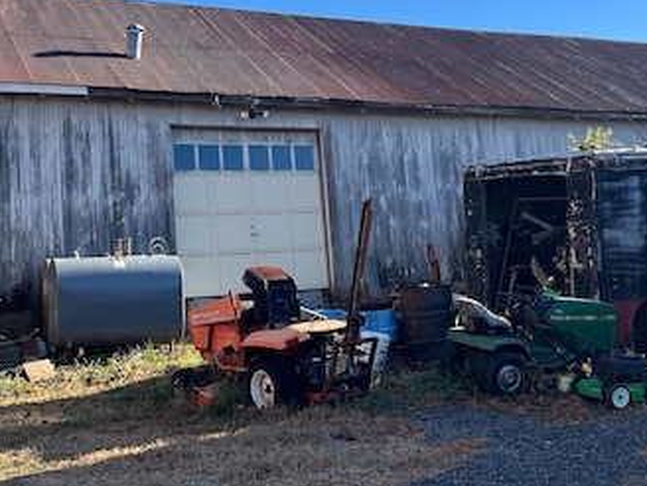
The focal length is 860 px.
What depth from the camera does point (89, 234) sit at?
1186 cm

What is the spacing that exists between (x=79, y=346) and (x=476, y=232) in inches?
221

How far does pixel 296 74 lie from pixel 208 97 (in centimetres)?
224

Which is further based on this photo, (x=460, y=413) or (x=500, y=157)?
(x=500, y=157)

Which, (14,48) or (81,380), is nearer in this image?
(81,380)

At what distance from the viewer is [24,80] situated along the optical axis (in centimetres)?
1145

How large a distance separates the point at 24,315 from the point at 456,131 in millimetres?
7678

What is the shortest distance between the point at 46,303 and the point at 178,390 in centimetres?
306

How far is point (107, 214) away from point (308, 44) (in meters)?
6.05

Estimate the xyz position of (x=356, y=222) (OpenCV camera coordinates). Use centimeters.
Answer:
(52, -34, 1389)

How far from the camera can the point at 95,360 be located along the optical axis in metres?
10.7

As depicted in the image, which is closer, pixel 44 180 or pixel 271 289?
pixel 271 289

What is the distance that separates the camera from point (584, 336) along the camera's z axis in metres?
8.38

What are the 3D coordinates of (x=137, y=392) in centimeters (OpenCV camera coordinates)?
(-196, 156, 911)

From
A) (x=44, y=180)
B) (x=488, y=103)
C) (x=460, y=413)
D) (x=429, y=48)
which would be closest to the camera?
(x=460, y=413)

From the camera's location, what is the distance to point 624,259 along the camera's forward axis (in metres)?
10.7

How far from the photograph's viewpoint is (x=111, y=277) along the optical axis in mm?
10693

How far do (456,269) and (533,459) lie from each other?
8666 millimetres

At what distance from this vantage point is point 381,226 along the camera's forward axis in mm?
14034

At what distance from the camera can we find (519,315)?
870 cm

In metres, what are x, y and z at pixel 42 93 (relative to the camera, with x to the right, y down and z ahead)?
(-3.80, -2.01, 11.56)

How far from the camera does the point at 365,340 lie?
776cm

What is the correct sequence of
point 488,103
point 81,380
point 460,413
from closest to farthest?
point 460,413 → point 81,380 → point 488,103
